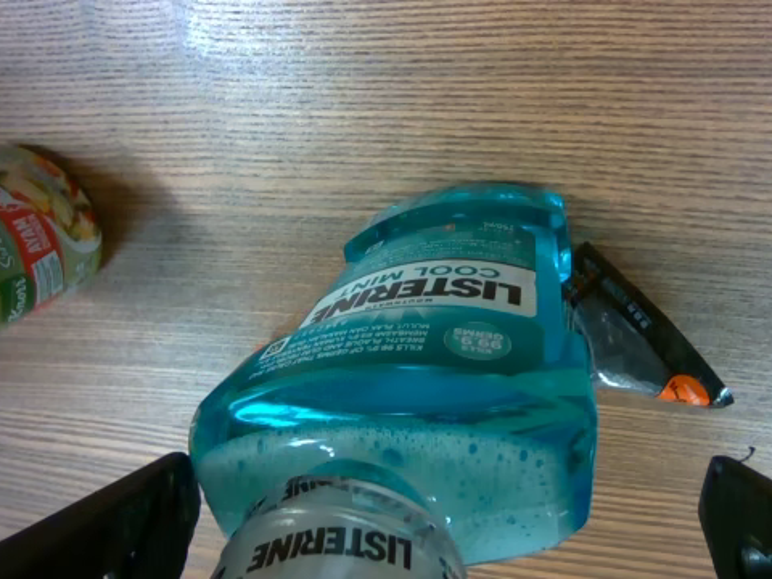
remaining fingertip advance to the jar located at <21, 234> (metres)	0.103
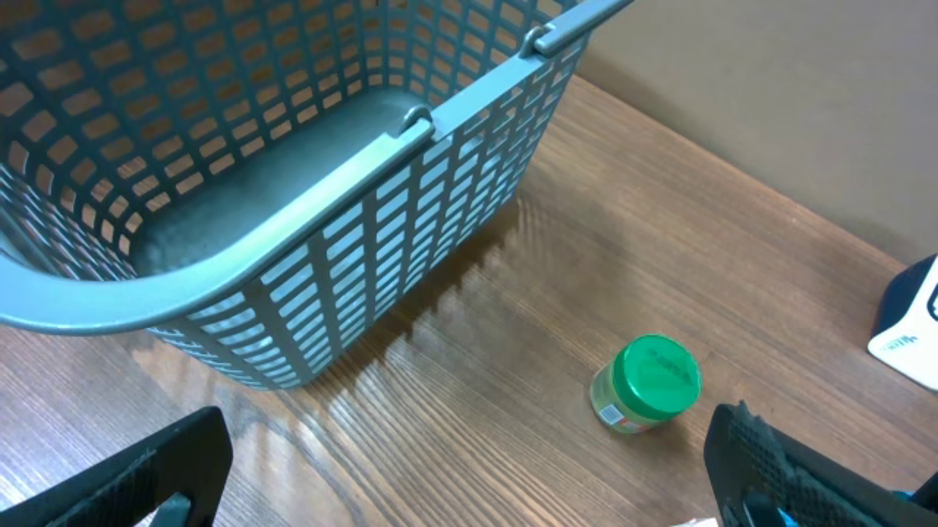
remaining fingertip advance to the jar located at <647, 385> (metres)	0.224
